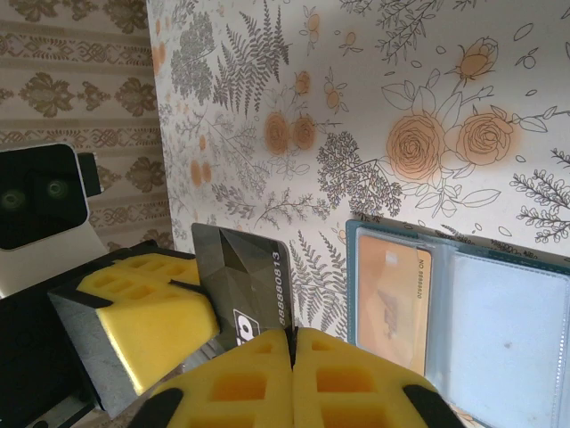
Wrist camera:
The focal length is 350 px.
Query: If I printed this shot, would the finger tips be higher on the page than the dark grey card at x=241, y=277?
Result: No.
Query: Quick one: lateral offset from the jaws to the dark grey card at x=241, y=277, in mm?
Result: 15 mm to the left.
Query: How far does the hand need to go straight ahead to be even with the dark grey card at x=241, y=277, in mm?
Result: 17 mm.
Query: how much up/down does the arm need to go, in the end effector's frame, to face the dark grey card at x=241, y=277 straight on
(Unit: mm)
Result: 10 mm up.
